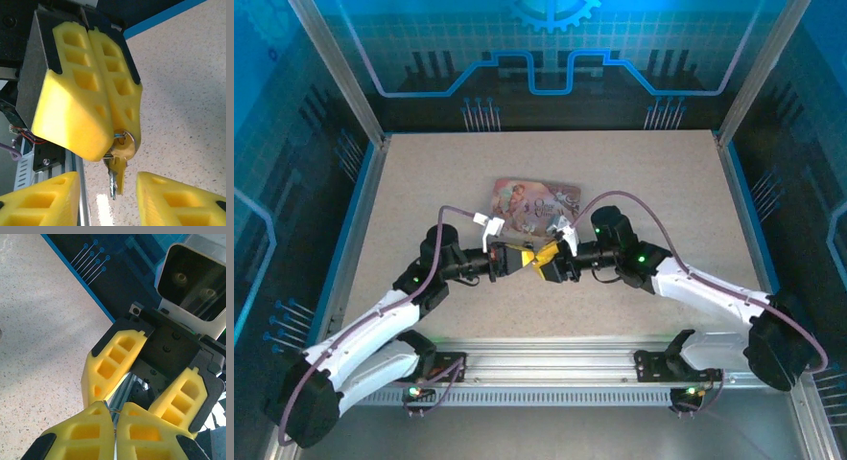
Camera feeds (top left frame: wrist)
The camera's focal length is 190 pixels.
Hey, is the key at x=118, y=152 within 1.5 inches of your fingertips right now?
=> Yes.
